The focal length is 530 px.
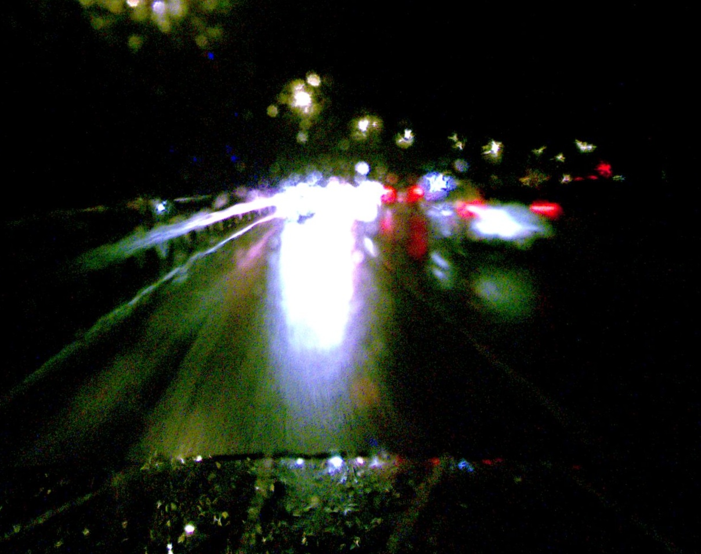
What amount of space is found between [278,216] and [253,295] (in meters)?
16.7

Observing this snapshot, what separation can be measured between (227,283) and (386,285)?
266 cm

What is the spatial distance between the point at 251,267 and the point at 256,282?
5.40ft

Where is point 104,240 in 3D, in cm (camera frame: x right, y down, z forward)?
(-691, -95, 1421)

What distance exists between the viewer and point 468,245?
33.9 ft

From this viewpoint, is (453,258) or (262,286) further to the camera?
(453,258)

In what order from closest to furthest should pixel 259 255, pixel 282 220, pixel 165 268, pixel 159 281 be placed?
pixel 159 281, pixel 165 268, pixel 259 255, pixel 282 220

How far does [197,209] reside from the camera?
2370 cm

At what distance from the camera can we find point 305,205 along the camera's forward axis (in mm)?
22357

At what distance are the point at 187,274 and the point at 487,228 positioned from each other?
17.9 ft

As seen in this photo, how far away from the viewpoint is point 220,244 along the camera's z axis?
14.2 meters

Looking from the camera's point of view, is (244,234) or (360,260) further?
(244,234)

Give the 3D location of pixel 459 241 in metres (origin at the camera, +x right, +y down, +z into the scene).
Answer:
(2.14, -0.71, 10.90)

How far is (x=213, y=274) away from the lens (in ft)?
31.6

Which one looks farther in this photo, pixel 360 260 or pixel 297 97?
pixel 297 97

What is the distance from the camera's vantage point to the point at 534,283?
968 centimetres

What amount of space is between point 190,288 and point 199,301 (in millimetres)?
813

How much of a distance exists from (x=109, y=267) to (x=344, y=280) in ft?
12.8

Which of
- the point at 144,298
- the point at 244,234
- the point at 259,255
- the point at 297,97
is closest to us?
the point at 144,298

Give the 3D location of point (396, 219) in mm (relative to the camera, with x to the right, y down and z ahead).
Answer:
(1917, -2417, 22740)

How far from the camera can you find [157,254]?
10619 mm

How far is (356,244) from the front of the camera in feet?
46.3

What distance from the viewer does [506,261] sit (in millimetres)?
9555
